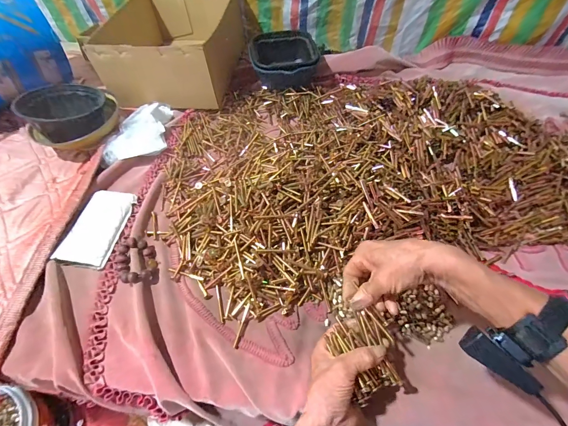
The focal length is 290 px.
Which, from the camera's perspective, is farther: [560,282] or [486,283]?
[560,282]

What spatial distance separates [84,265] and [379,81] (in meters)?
0.86

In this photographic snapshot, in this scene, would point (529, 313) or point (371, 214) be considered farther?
point (371, 214)

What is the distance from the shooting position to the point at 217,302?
46.9 cm

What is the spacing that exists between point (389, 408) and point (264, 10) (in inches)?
41.84

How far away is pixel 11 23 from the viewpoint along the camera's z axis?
0.64m

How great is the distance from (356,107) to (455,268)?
20.52 inches

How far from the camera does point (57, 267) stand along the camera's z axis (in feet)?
1.61

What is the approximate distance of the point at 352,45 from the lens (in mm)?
911

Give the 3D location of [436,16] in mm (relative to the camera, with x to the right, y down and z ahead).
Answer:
(445, -574, 843)

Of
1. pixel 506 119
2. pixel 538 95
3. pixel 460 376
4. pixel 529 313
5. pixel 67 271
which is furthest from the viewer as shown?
pixel 538 95

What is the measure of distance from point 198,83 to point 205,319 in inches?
21.51

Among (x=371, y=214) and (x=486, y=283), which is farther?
(x=371, y=214)

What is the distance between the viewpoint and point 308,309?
46.3 centimetres

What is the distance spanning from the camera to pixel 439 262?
1.046 ft

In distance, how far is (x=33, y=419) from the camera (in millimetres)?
622

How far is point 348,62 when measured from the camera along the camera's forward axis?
0.84m

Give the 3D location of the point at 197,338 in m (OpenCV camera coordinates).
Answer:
(-0.130, 0.190, 0.432)

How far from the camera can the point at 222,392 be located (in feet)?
1.34

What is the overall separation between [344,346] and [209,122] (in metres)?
0.61

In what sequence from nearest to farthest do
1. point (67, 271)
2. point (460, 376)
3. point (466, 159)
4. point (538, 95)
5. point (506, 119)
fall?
point (460, 376)
point (67, 271)
point (466, 159)
point (506, 119)
point (538, 95)

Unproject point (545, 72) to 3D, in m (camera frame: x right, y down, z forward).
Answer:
(0.816, -0.439, 0.901)

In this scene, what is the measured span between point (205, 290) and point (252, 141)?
370 millimetres
